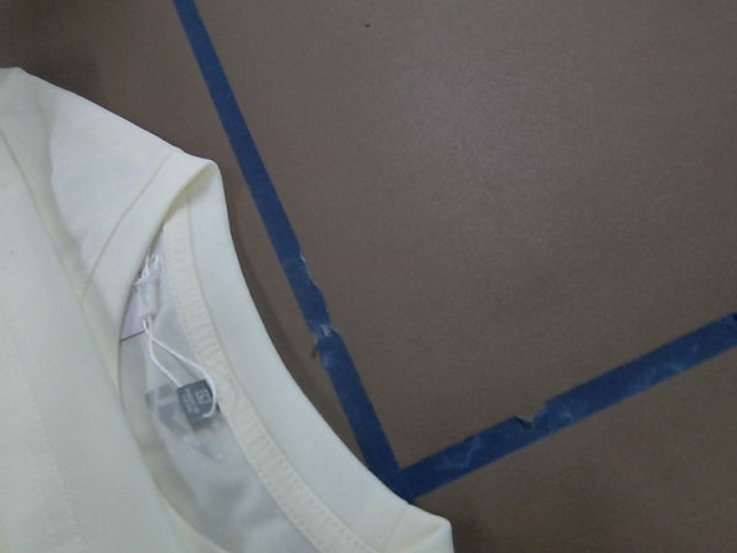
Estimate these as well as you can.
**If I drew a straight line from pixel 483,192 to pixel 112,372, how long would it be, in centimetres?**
around 16.0 cm

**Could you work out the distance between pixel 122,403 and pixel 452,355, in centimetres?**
around 12.5 cm

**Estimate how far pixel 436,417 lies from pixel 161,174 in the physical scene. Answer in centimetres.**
around 15.4 cm

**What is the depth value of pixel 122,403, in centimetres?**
around 21.6 cm

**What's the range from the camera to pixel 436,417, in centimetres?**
around 19.5 cm

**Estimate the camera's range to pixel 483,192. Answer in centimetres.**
around 22.2 cm

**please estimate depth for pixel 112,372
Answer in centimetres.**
around 22.3 cm

